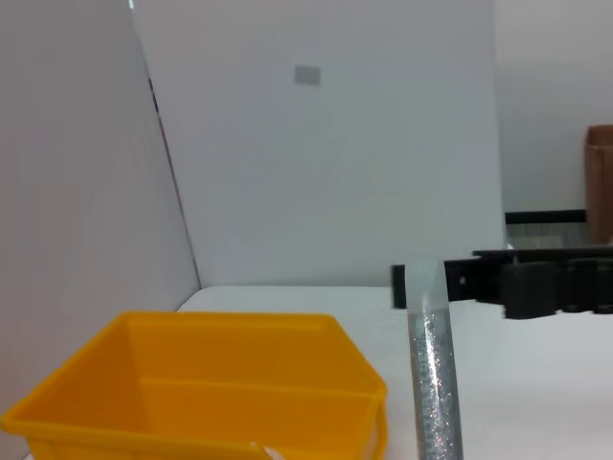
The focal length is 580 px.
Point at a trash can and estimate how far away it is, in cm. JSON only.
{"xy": [192, 383], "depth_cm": 47.3}
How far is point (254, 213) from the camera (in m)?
0.743
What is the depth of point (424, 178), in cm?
66.9
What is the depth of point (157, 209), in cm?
71.6
